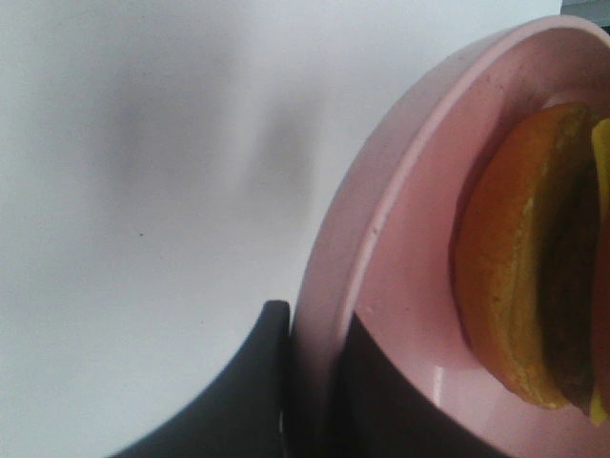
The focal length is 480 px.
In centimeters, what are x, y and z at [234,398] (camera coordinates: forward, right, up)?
(7.3, -1.1, -2.8)

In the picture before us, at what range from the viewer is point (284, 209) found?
235 millimetres

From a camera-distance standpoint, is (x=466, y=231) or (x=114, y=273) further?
(x=114, y=273)

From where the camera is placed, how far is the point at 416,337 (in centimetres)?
14.9

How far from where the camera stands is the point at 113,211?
190mm

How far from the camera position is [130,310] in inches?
7.90

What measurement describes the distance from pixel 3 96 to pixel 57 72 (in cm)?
2.0

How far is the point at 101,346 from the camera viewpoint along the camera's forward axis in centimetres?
19.7

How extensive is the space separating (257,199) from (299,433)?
14.4 cm

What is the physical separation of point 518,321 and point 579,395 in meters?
0.029

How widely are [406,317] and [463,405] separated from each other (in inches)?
1.77

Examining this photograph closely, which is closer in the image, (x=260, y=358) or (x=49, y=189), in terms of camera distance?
(x=260, y=358)

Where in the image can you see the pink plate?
(381, 239)

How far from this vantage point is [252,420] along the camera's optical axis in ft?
0.220

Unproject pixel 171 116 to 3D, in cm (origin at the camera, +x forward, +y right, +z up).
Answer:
(19.6, -5.5, 3.9)

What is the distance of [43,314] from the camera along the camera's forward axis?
18.2 cm

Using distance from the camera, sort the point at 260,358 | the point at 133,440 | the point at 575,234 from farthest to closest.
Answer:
the point at 133,440 > the point at 575,234 > the point at 260,358

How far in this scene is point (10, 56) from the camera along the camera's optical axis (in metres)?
0.162
